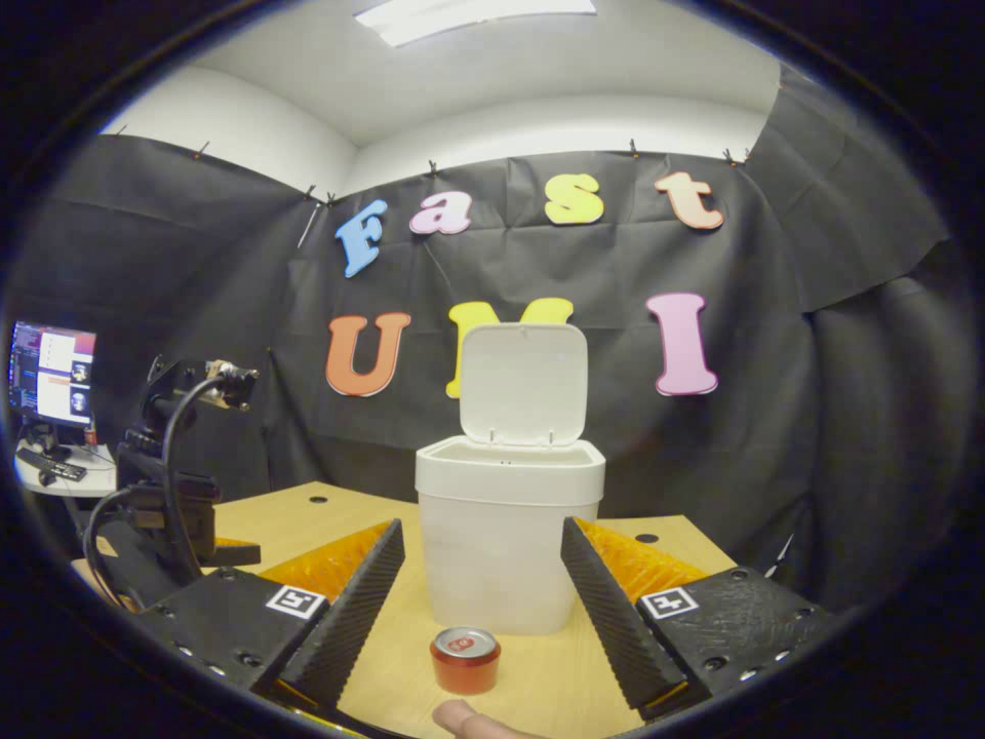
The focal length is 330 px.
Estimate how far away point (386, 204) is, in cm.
111.5
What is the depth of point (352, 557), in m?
0.101
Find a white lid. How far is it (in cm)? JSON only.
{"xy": [521, 357], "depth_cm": 48.8}
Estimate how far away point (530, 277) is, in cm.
89.5
